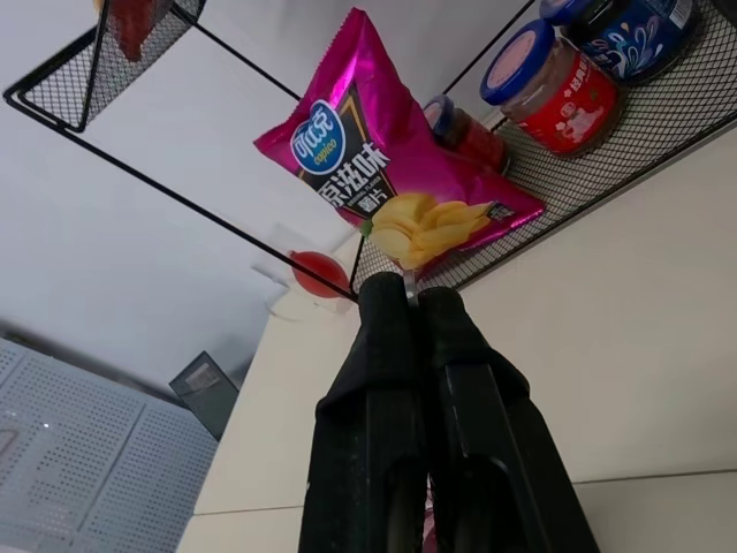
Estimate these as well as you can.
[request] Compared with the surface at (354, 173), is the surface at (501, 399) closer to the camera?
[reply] Yes.
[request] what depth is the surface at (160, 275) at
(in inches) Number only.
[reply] 36.1
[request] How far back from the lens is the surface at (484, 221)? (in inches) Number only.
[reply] 13.0
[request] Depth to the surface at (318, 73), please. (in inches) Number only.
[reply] 12.3
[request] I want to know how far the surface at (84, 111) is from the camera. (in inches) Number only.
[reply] 11.2
